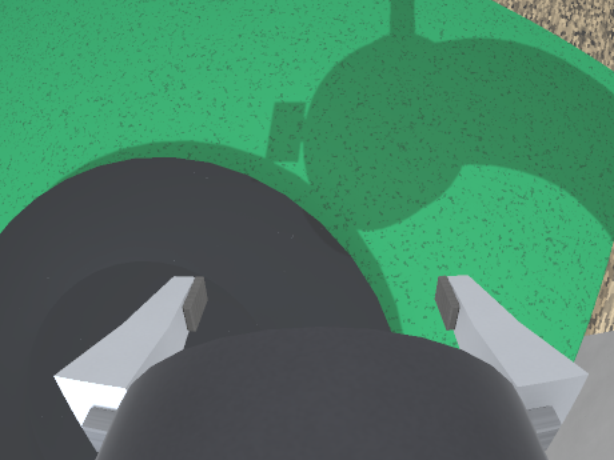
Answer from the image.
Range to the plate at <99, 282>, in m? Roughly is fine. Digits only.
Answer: 0.20
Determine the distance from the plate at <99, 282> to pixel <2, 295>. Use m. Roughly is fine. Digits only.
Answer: 0.06
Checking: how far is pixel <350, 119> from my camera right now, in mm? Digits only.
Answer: 227
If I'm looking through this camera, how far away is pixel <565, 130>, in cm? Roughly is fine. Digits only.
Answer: 22
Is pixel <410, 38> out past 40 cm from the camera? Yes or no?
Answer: No.
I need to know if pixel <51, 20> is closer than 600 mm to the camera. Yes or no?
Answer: Yes.
